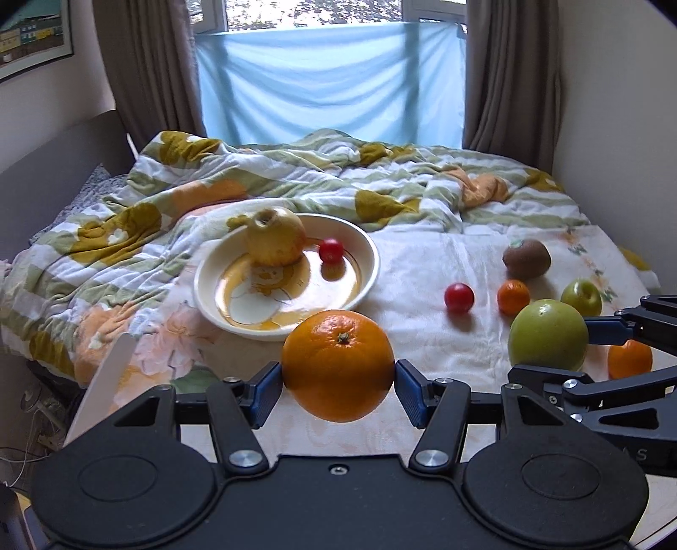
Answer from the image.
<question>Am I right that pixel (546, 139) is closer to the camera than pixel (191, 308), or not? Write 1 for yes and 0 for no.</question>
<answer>0</answer>
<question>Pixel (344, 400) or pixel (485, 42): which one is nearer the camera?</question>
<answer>Pixel (344, 400).</answer>
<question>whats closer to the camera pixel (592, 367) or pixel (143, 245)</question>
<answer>Pixel (592, 367).</answer>
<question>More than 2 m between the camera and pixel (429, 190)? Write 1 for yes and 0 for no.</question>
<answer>0</answer>
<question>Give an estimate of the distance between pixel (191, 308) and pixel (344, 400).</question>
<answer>About 0.260 m.</answer>
